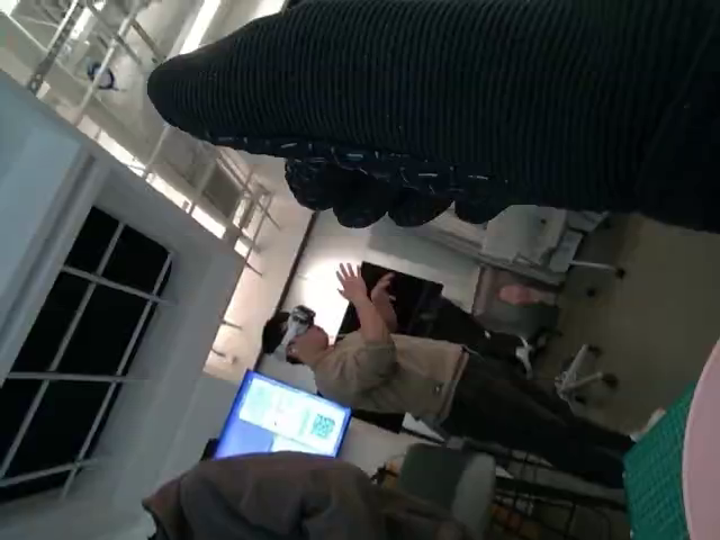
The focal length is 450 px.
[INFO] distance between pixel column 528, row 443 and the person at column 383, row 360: 0.53 metres
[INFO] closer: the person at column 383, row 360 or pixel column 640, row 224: the person at column 383, row 360
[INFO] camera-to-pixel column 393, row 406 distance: 1.47 metres
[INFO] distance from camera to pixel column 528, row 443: 1.41 metres
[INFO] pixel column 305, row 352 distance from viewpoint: 1.53 metres
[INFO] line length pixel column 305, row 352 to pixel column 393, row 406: 0.34 metres
